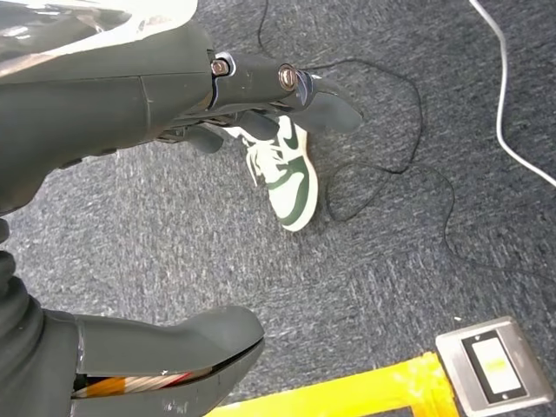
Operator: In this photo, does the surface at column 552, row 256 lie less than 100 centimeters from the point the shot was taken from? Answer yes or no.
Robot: Yes.
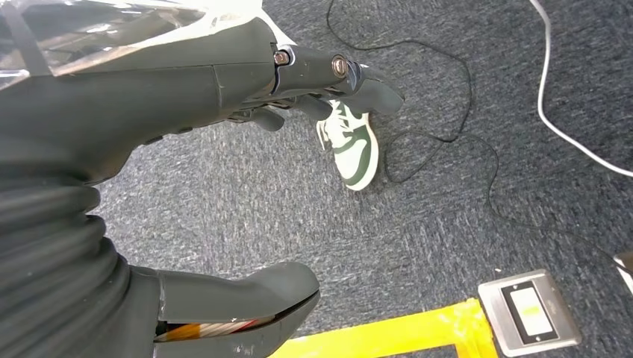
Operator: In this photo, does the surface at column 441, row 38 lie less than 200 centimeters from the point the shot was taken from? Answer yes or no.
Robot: Yes.
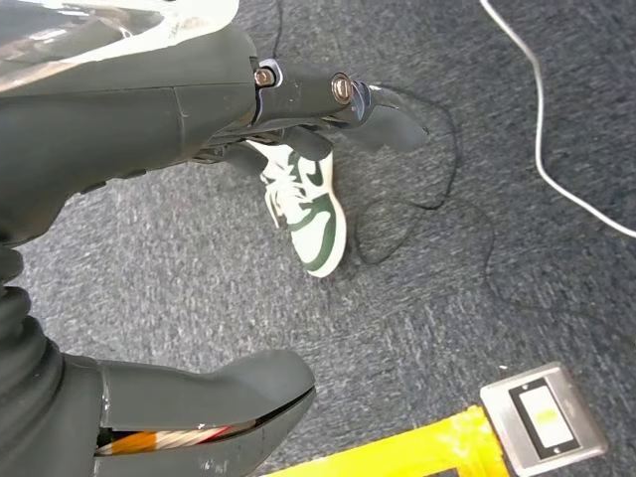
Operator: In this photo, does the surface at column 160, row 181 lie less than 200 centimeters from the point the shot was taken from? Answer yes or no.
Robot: Yes.
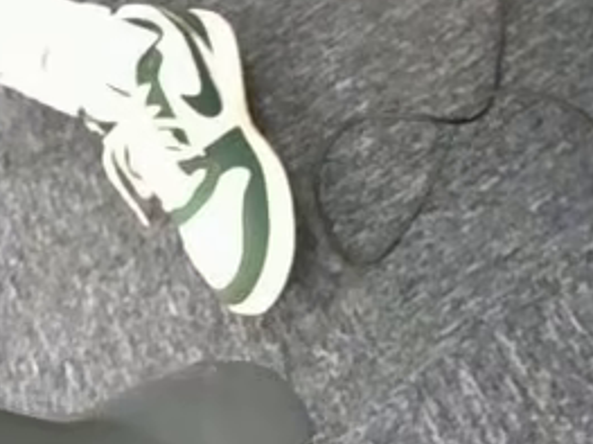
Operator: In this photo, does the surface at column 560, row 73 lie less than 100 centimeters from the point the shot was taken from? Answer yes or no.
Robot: Yes.
